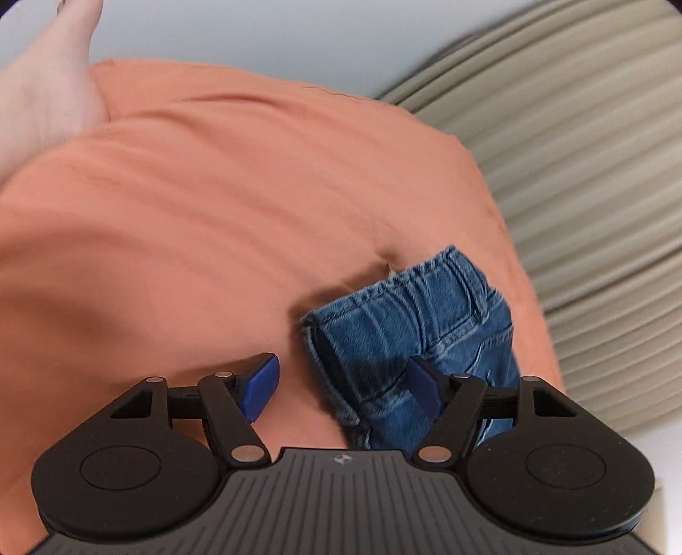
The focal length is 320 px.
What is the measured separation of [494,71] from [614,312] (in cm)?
133.9

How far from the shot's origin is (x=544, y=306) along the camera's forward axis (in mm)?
1394

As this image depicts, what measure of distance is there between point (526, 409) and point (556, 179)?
1.57 metres

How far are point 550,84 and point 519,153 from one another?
0.41 metres

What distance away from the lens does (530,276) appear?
1.40 meters

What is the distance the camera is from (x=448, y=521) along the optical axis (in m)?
0.04

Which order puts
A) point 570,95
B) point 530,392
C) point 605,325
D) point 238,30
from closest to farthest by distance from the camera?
point 530,392, point 238,30, point 570,95, point 605,325

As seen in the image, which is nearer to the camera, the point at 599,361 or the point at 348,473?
the point at 348,473

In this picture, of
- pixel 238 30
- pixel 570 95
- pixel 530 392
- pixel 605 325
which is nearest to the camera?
pixel 530 392

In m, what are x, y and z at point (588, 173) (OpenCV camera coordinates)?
(1.162, -0.543, 1.100)

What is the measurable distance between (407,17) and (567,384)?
6.333 ft

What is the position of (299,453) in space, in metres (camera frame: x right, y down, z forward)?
(-0.009, 0.036, 0.063)

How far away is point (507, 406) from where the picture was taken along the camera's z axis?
86mm

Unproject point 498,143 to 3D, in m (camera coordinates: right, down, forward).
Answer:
(0.737, -0.682, 1.264)

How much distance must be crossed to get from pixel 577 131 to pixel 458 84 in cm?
62.5

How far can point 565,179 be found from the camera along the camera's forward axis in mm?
1166

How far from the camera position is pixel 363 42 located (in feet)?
3.12

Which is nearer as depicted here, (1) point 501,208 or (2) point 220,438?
(2) point 220,438

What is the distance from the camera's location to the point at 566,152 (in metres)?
1.12

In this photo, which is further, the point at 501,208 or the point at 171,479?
the point at 501,208

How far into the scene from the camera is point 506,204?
134.3 cm

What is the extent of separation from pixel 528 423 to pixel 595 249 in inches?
65.00

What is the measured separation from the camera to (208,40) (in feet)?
2.12
